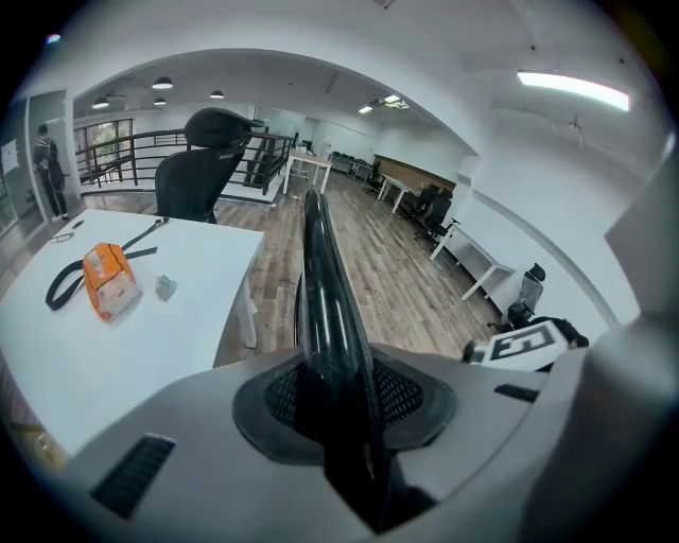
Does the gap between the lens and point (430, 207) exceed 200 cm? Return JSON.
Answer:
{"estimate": true}
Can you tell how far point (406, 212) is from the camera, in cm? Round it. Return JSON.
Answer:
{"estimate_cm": 427}
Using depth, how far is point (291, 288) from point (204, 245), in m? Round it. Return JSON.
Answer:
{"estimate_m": 0.98}
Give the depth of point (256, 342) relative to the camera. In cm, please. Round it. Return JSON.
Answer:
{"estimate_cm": 83}
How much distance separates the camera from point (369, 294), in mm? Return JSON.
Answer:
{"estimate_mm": 1508}
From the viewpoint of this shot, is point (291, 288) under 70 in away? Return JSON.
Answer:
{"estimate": true}
